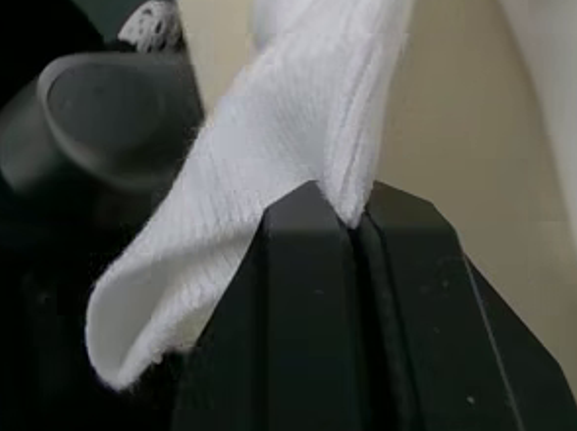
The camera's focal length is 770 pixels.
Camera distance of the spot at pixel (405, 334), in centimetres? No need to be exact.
7 centimetres
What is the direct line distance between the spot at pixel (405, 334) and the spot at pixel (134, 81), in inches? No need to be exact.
13 inches
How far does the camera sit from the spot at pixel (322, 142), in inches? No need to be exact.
4 inches
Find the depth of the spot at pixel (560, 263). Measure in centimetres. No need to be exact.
14 centimetres
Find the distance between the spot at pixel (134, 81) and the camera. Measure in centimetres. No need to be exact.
39 centimetres
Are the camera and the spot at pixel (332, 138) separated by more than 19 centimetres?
nope
